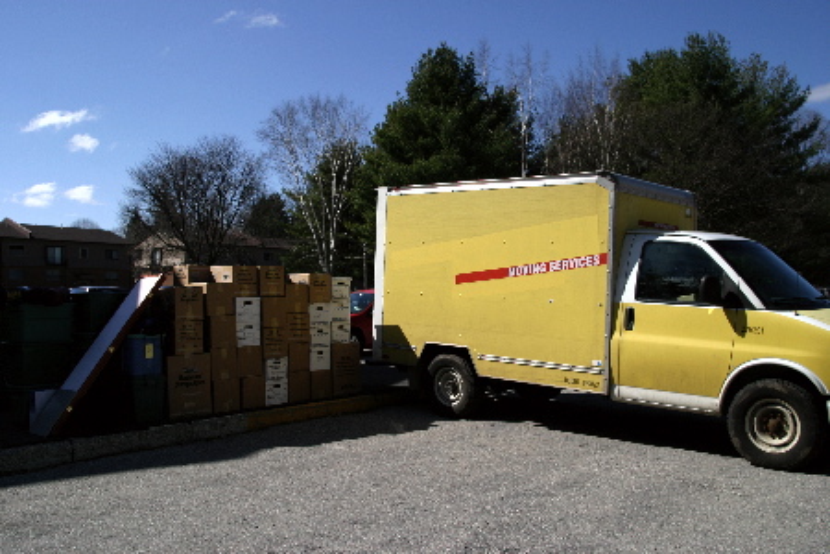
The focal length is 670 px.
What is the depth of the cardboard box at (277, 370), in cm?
845.3
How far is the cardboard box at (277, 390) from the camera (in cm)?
843.8
